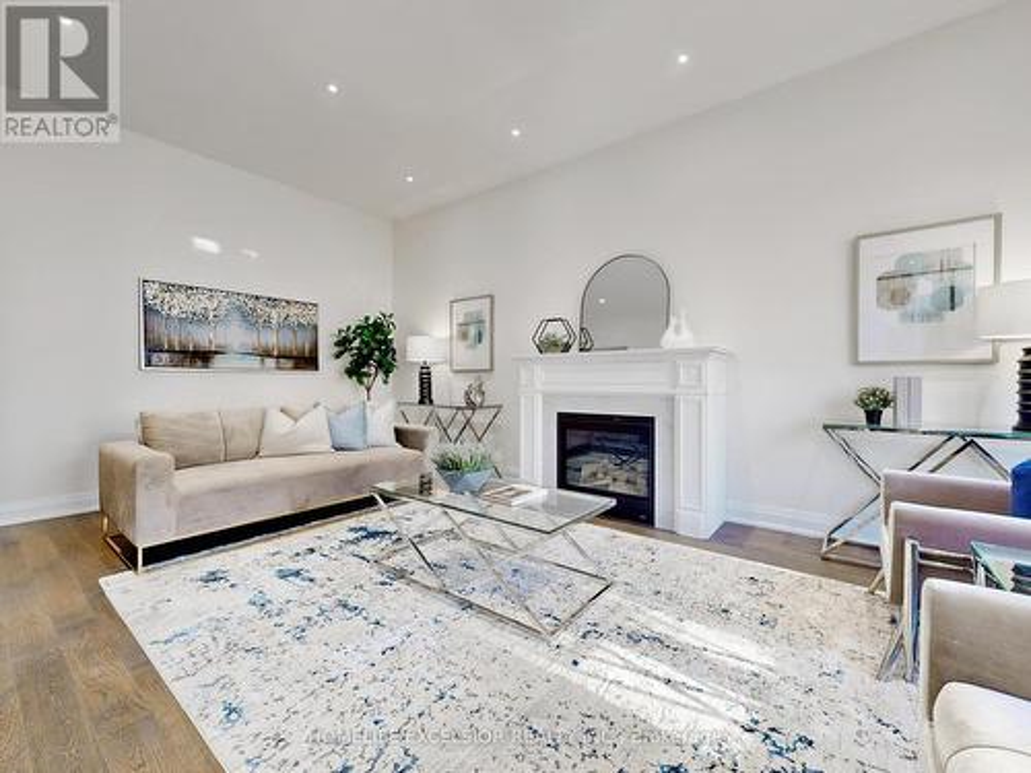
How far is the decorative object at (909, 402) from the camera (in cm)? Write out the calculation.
Endpoints: (908, 375), (908, 429)
True span ~ 30.9 cm
Span in the image = 429 - 375 = 54 px
Focal length ~ 460 px
Depth = focal length * true span / span in the image = 460 * 30.9 / 54 = 263.2 cm
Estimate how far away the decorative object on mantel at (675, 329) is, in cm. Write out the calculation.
Endpoints: (681, 310), (681, 348)
True span ~ 27.9 cm
Span in the image = 348 - 310 = 38 px
Depth = focal length * true span / span in the image = 460 * 27.9 / 38 = 337.7 cm
